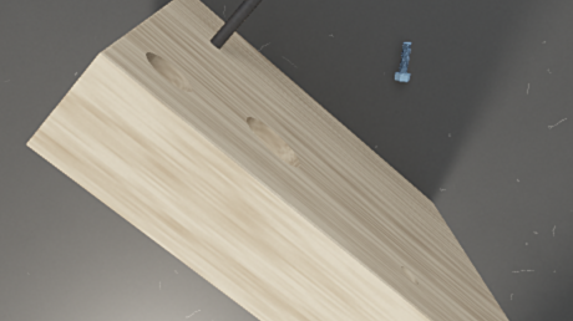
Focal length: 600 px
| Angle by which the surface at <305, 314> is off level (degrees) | 0 deg |
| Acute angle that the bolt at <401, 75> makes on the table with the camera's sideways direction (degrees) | 85 deg |
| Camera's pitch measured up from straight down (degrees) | 21 deg |
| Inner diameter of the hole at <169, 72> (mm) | 15 mm |
